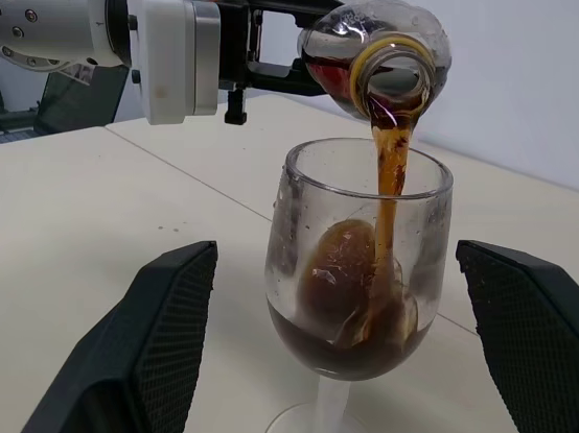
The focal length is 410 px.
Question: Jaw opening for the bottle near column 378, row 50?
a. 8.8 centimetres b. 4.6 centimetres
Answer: b.

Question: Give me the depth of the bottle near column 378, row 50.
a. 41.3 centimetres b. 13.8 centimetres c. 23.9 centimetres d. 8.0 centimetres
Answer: b.

